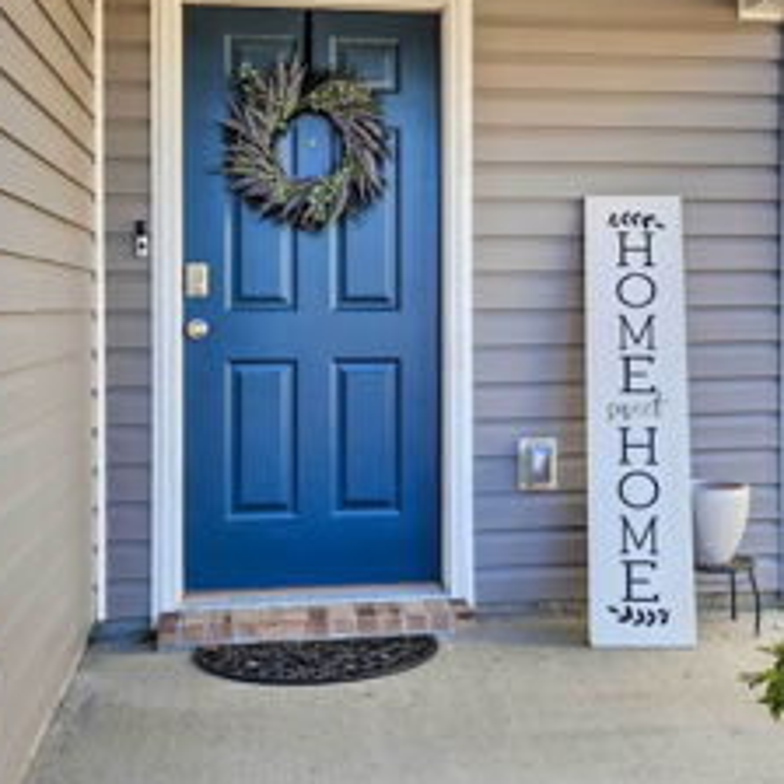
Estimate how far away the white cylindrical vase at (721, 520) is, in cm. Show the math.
Endpoints: (721, 482), (721, 566)
True size ~ 26.0 cm
Size in pixels = 566 - 482 = 84 px
Focal length ~ 1140 px
Depth = focal length * true size / size in pixels = 1140 * 26.0 / 84 = 352.9 cm
